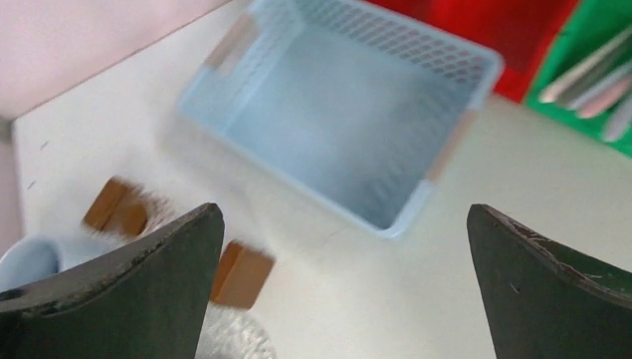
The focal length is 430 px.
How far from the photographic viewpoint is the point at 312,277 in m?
0.462

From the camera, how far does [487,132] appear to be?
456mm

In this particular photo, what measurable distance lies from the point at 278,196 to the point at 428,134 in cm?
18.7

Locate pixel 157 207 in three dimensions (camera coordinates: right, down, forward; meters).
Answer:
(-0.195, 0.035, 0.548)

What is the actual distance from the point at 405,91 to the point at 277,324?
29.8 centimetres

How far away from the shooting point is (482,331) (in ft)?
1.299

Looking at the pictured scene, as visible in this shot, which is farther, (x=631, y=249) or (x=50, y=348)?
(x=631, y=249)

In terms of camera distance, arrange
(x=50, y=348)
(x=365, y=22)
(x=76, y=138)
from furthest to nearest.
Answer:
(x=76, y=138) → (x=365, y=22) → (x=50, y=348)

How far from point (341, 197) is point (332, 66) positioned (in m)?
0.177

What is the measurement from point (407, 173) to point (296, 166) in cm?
13.2

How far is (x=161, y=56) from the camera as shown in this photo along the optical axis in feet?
2.106

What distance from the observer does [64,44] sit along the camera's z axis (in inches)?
24.51

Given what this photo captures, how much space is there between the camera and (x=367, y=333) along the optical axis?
0.427 meters

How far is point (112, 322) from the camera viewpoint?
86 mm

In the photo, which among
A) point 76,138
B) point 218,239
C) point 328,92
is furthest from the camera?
point 76,138

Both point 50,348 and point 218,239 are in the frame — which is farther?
point 218,239

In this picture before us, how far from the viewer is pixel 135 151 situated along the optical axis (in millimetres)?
592

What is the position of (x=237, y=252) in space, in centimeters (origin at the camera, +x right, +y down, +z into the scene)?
(-7.3, 6.8, 41.1)

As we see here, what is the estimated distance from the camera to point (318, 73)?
54.8cm

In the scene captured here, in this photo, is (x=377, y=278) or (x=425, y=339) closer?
(x=425, y=339)

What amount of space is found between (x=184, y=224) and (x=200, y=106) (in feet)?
1.344

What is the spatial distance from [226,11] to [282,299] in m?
0.429

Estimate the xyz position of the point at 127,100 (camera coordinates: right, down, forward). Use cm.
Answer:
(-26.8, -11.4, 62.9)
